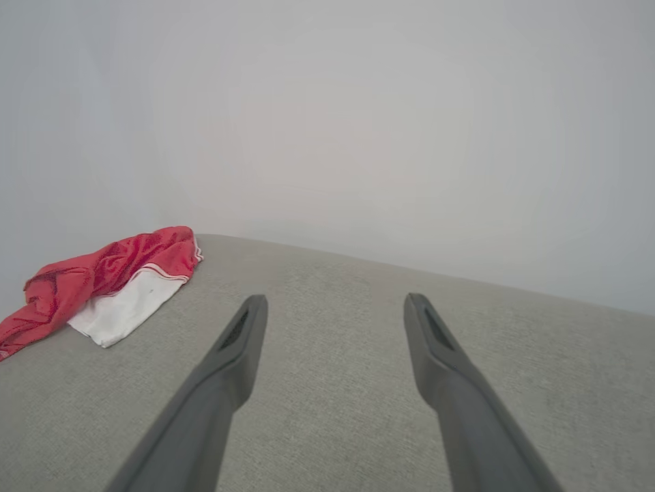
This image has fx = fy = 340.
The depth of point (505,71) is 0.43 m.
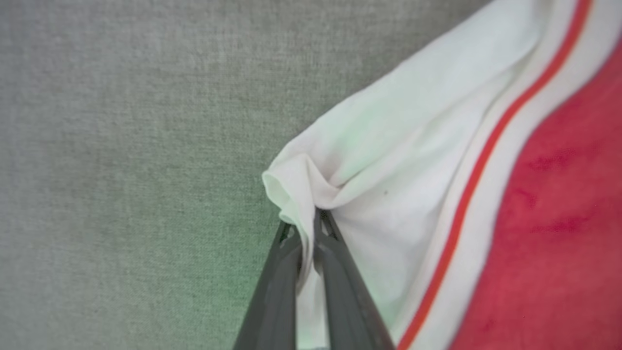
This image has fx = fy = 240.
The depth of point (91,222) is 0.12 m.
